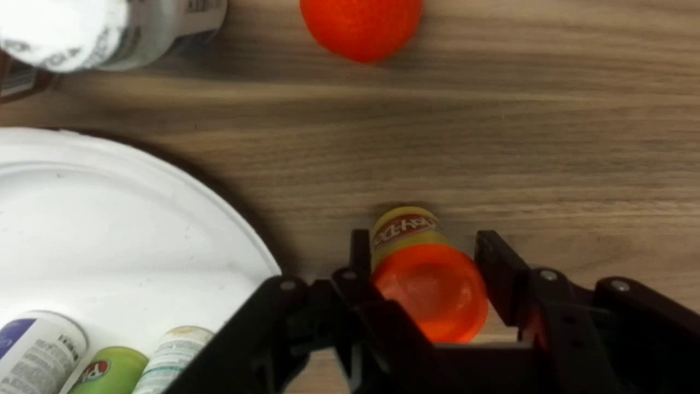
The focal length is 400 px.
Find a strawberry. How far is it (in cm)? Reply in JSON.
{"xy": [363, 27], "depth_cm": 13.2}
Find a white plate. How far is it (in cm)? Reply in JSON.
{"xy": [136, 230], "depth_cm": 21.6}
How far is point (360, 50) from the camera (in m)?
0.137
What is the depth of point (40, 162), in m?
0.182
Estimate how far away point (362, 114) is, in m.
0.192
